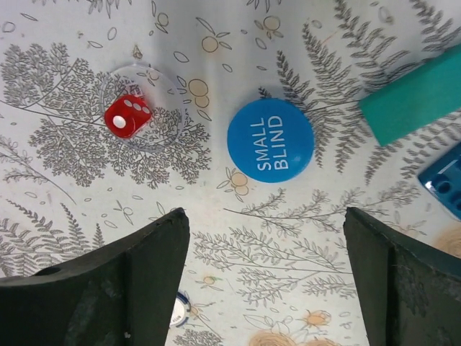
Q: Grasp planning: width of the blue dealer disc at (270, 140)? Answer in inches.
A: 2.0
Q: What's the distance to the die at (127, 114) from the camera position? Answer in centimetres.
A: 16.1
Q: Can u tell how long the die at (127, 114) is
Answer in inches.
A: 1.0
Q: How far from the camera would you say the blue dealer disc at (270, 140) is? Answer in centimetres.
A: 17.7
